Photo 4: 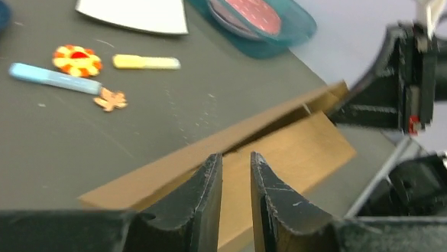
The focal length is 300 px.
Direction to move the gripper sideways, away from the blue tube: right.
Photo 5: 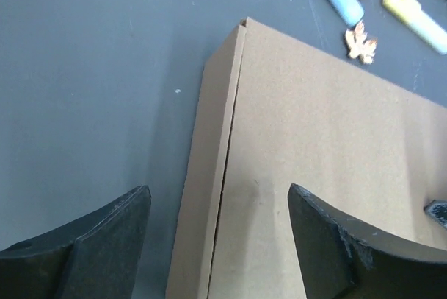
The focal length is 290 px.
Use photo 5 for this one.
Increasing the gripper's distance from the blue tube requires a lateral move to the left.
